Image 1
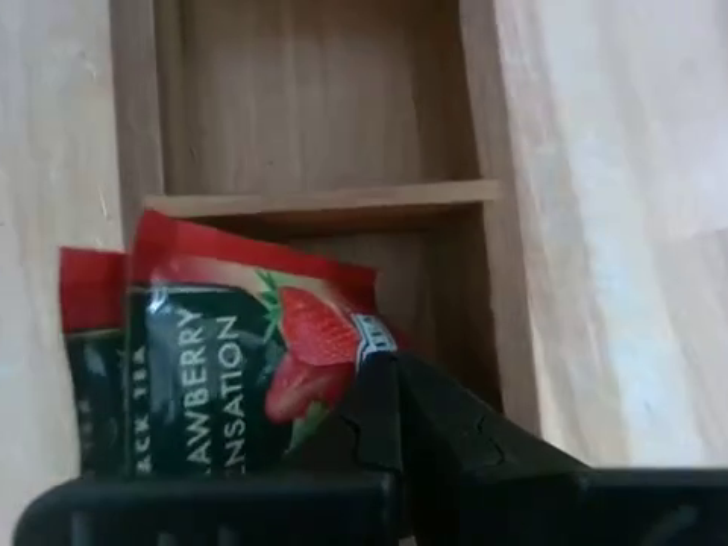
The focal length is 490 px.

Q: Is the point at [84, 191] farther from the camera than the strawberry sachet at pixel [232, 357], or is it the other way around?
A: point at [84, 191]
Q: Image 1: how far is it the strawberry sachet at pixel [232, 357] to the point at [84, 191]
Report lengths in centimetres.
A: 8.1
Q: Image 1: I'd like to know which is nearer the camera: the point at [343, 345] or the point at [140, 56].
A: point at [343, 345]
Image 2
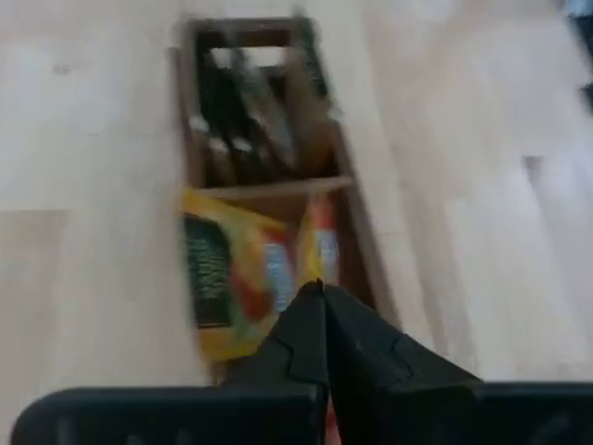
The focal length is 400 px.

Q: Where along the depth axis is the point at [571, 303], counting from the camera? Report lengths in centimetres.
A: 23.6
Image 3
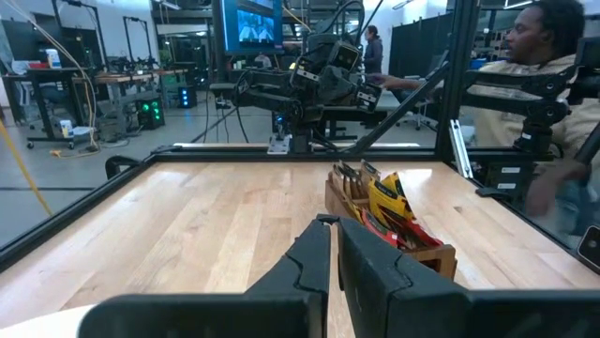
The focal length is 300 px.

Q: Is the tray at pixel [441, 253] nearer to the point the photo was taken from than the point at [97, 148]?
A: yes
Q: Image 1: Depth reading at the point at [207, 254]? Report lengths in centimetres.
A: 8.4
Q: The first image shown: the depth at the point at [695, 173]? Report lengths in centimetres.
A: 16.7
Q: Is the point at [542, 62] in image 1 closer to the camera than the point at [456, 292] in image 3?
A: no
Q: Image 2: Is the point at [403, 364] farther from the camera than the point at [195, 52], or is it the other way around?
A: point at [195, 52]
